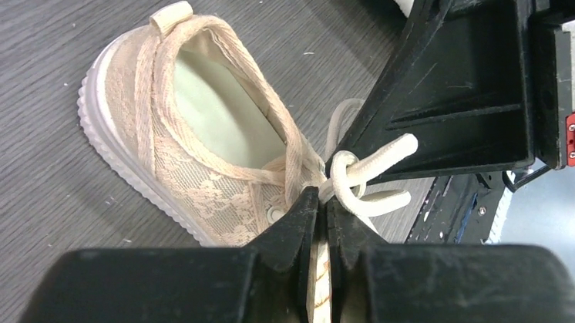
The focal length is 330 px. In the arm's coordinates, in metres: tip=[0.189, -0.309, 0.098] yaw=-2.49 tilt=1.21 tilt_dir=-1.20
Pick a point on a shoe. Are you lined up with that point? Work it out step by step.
Shoe: pixel (189, 126)
Going straight down, the gripper lands at: (247, 207)
Error right in the picture ≈ -0.057 m
Error up in the picture ≈ 0.023 m
Picture right, in the arm's axes = (cos(yaw), sin(yaw)) = (cos(-2.49), sin(-2.49)) = (-0.795, -0.606)
Picture up, in the arm's axes = (-sin(yaw), cos(yaw)) = (0.606, -0.795)
Move = error right × picture right + error up × picture up = -0.057 × (-0.795, -0.606) + 0.023 × (0.606, -0.795) = (0.059, 0.016) m
Target = tip + move = (0.189, -0.309) + (0.059, 0.016) = (0.248, -0.293) m
Length of the move = √(0.059² + 0.016²) = 0.061 m
Lined up (within 0.02 m)? 0.061 ≥ 0.02, so no
